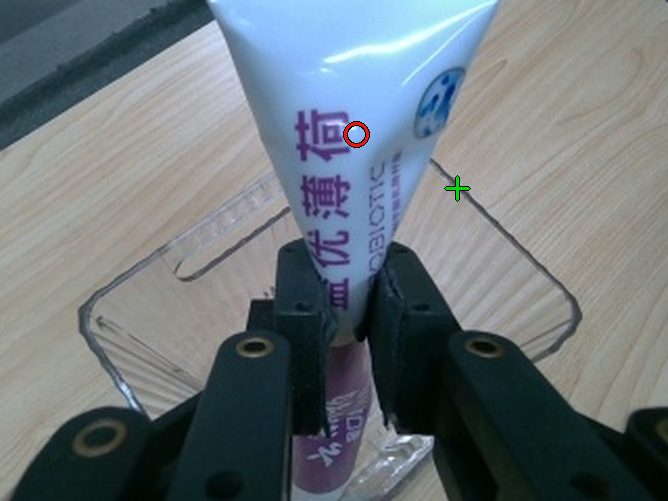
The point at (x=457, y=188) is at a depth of 14 cm.
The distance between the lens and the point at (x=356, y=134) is 7 cm.
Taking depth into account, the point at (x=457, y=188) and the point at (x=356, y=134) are 8 cm apart.
